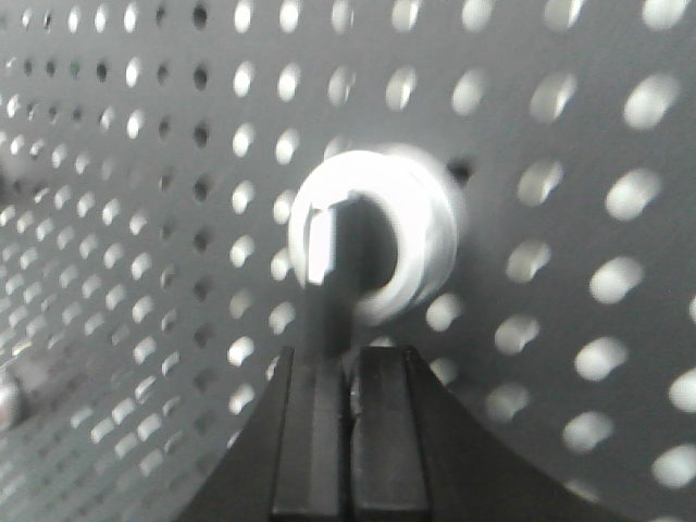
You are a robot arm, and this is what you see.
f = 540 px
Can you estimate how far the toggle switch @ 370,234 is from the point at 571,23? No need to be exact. around 2 inches
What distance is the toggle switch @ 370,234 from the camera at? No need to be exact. around 5 inches
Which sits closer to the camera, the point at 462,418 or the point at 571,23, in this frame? the point at 462,418
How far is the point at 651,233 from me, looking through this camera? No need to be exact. around 4 inches
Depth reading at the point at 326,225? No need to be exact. around 4 inches
